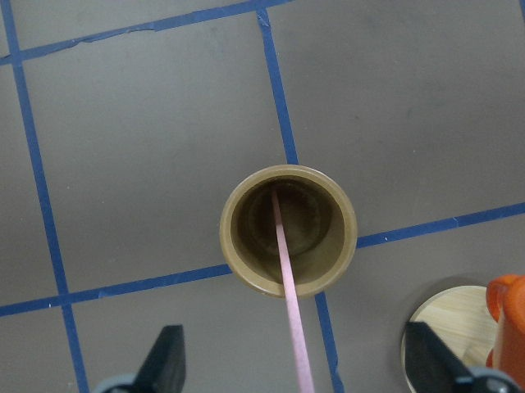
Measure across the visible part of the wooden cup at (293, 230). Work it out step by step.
Physical size ≈ 8.1 cm
Opposite edges: (220, 228), (357, 233)
Size in the image = sqrt((357 - 220)^2 + (233 - 228)^2) = 137 px
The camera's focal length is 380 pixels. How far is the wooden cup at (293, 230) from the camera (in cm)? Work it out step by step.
Depth = focal length * physical size / size in the image = 380 * 8.1 / 137 = 22.5 cm
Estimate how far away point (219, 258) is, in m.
0.355
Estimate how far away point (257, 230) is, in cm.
33.8
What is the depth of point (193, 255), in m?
0.356
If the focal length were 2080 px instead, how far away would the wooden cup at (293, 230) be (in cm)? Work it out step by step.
Depth = focal length * physical size / size in the image = 2080 * 8.1 / 137 = 123.0 cm
